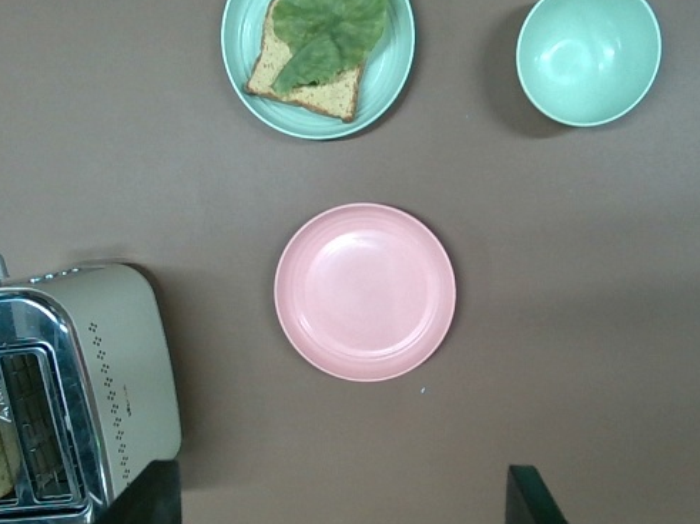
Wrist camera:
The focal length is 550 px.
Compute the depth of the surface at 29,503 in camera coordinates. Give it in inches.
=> 20 inches
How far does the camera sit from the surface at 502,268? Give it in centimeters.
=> 61 centimeters
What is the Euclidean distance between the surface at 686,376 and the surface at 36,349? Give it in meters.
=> 0.66 meters
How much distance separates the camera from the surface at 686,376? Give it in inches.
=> 24 inches
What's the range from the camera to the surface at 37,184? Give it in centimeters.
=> 65 centimeters
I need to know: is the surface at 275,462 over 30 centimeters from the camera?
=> Yes
